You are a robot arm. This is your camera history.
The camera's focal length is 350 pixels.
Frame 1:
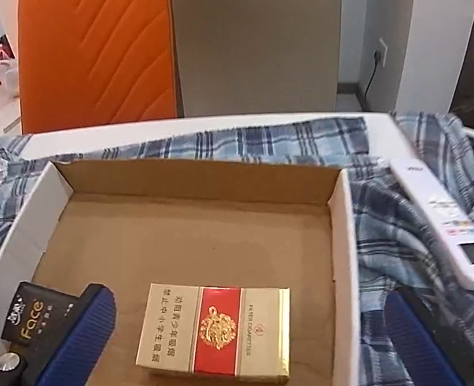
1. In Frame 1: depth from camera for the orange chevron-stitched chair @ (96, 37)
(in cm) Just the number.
48.7
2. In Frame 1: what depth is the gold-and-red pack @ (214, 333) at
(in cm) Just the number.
19.2
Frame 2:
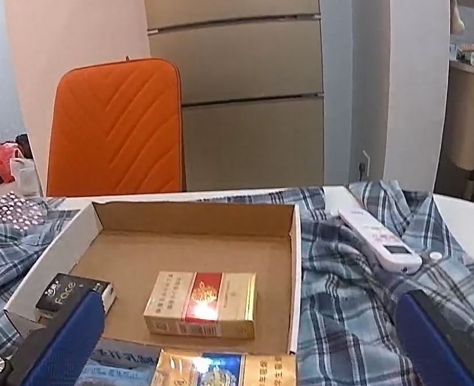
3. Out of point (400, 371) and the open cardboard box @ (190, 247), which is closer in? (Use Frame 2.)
point (400, 371)
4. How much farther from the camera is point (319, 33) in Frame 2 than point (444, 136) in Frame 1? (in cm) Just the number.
66.6
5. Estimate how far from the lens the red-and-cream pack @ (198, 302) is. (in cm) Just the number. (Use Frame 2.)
27.3
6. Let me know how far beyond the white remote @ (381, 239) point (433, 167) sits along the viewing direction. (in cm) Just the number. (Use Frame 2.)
90.8
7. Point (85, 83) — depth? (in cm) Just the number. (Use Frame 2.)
68.2
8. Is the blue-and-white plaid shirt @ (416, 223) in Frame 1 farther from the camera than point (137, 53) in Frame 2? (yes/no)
no
